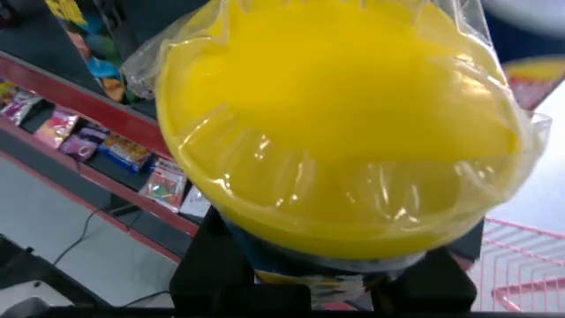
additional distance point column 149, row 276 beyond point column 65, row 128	8.7 inches
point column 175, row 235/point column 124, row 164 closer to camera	point column 124, row 164
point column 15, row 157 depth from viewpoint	51.6 inches
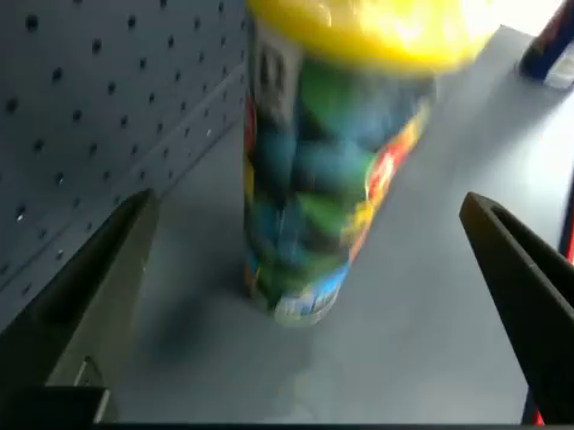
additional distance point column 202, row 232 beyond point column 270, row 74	7.2 inches
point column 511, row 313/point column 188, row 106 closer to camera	point column 511, row 313
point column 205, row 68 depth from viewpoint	11.4 inches
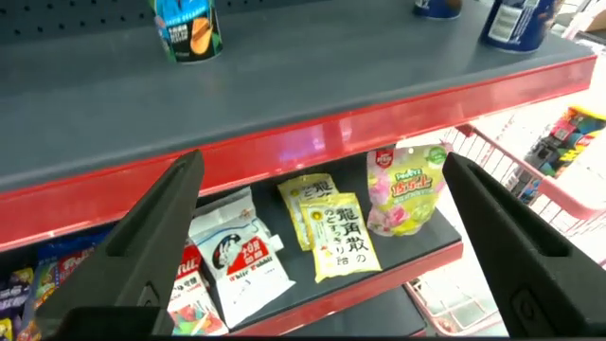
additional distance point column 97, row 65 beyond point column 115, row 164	4.8 inches
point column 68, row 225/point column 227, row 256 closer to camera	point column 68, row 225
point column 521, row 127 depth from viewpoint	32.6 inches
